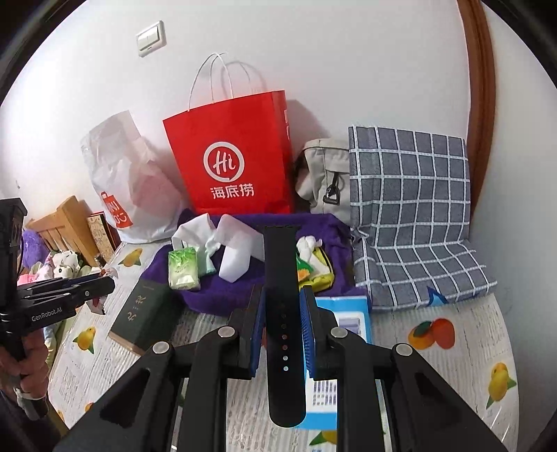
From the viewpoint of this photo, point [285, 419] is 9cm away.
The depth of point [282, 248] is 14cm.
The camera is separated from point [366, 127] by 29cm.
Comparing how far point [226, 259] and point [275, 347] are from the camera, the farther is point [226, 259].
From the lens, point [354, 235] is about 35cm away.
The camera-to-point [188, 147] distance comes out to 37cm.
